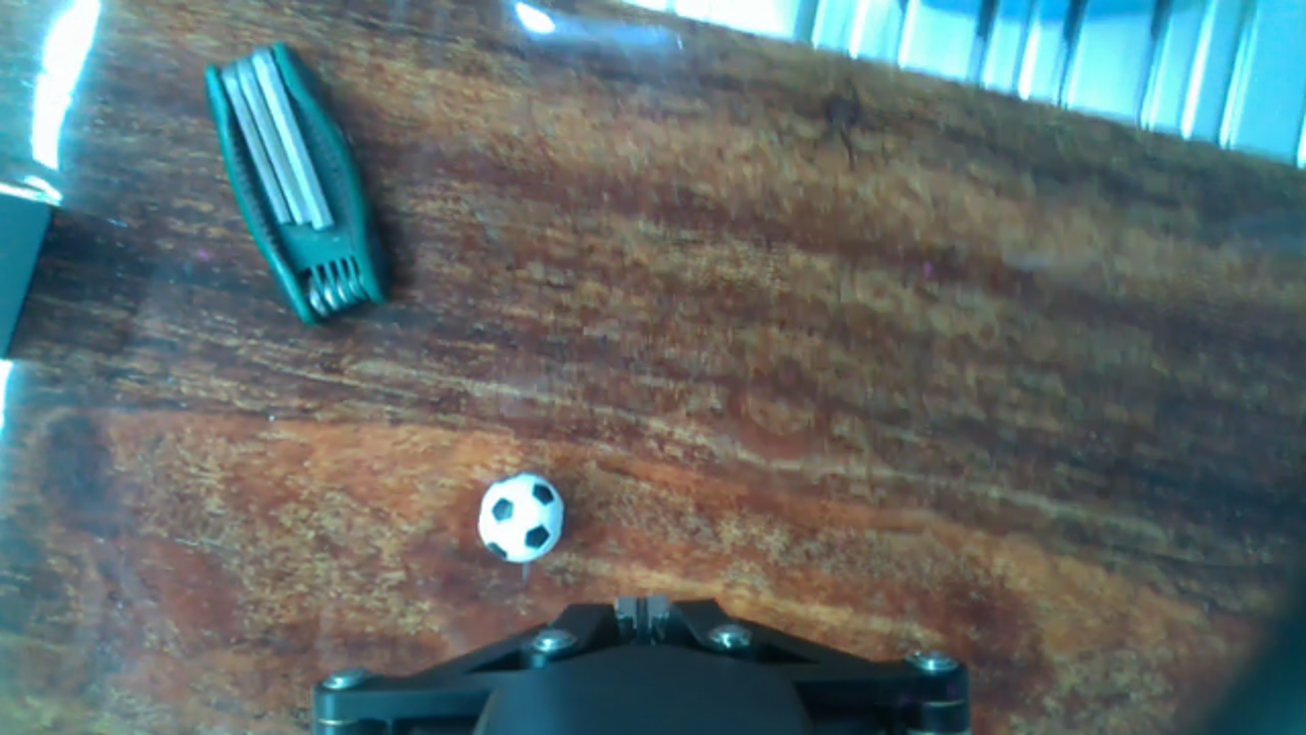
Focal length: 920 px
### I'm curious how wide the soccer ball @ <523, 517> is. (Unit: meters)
Something like 0.033 m.

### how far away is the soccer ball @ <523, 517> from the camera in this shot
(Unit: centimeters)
Depth: 36.7 cm.

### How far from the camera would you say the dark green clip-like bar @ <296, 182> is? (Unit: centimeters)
Estimated at 37.4 cm.

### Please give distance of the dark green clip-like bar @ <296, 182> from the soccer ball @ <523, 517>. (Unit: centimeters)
Roughly 16.3 cm.

